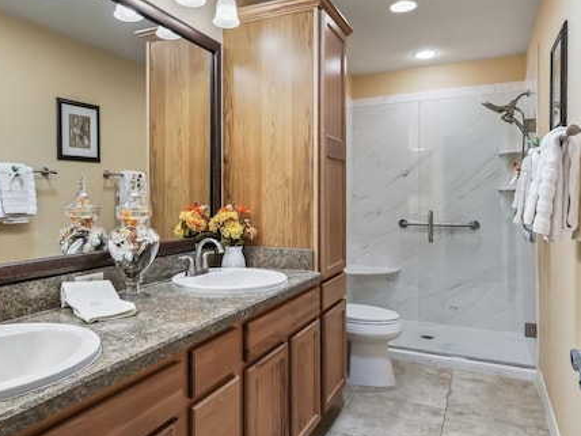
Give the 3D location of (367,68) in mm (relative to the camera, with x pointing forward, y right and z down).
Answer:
(3884, 692, -1365)

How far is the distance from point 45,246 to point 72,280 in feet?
0.46

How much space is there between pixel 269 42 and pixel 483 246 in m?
2.63

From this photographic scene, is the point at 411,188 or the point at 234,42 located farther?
the point at 411,188

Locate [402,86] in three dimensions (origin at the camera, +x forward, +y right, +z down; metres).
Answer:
(3.95, 1.02, -1.22)

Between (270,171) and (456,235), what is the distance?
7.57 feet

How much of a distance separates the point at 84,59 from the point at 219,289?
96 centimetres

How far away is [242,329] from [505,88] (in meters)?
3.23

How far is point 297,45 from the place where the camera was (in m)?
2.08

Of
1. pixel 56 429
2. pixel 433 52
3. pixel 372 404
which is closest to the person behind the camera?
pixel 56 429

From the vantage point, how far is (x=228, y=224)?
2.08 metres

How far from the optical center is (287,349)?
1778 mm

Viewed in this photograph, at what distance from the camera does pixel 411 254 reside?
3997mm

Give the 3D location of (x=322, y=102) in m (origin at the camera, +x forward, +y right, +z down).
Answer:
(2.08, 0.15, -0.57)

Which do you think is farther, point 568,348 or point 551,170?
point 568,348

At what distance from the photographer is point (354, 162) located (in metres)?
4.14

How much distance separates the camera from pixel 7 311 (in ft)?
3.89

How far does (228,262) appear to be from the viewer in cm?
208

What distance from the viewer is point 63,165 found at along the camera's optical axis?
4.57 ft

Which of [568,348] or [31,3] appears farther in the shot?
[568,348]

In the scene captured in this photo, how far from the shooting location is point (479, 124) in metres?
3.70

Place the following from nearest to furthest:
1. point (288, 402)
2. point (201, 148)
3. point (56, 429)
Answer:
point (56, 429), point (288, 402), point (201, 148)

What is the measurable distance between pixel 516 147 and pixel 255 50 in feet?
8.03
